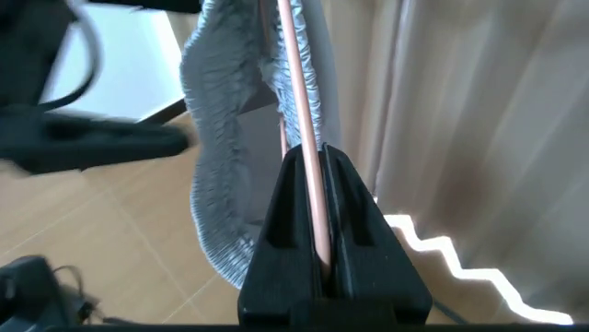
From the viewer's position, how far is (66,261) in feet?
4.368

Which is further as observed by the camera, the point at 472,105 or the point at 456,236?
the point at 456,236

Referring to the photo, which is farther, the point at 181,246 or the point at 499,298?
the point at 181,246

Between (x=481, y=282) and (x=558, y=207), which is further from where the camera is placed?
(x=481, y=282)

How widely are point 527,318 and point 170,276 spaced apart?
127.7 cm

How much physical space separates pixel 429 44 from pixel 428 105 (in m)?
0.165

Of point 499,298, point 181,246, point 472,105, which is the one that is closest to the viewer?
point 472,105

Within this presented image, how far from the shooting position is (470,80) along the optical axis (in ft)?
2.249

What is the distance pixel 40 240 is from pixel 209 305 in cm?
97.8

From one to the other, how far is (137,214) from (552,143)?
5.206ft

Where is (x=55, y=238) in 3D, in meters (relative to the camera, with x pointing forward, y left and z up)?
(1.429, 1.144, -0.348)

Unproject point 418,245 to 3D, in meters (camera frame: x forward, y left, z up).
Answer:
(1.121, -0.470, -0.298)

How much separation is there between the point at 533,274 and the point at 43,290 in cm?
119.0

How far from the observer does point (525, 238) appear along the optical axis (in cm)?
84.6

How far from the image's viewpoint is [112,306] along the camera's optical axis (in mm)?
1163

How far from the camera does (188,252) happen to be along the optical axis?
4.207 ft

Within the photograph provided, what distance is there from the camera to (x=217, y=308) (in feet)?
3.616

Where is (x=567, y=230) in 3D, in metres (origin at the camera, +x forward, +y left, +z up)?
(0.750, -0.693, -0.161)

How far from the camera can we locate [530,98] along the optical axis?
62.9cm

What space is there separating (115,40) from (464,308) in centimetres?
198.7

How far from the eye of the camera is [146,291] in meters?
1.185

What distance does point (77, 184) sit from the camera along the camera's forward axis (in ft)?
5.443

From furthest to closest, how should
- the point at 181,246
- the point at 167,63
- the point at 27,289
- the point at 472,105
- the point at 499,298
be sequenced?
1. the point at 167,63
2. the point at 181,246
3. the point at 499,298
4. the point at 472,105
5. the point at 27,289
